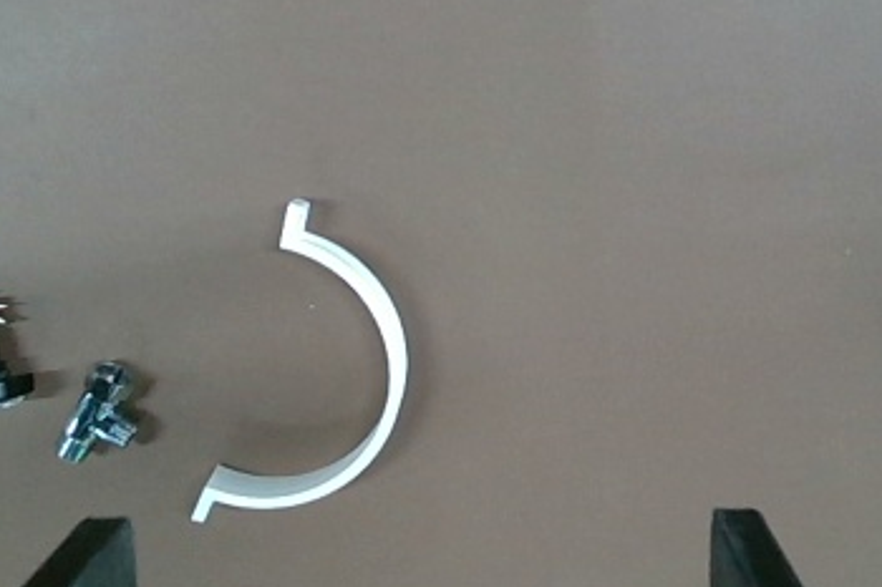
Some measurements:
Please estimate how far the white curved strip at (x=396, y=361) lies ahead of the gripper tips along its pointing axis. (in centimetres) I'd say 37 cm.
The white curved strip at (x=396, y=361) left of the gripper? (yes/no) yes
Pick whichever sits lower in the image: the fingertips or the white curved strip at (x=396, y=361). In the image, the fingertips appear lower than the white curved strip at (x=396, y=361).
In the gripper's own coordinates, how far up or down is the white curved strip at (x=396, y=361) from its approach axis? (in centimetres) Move 8 cm down.
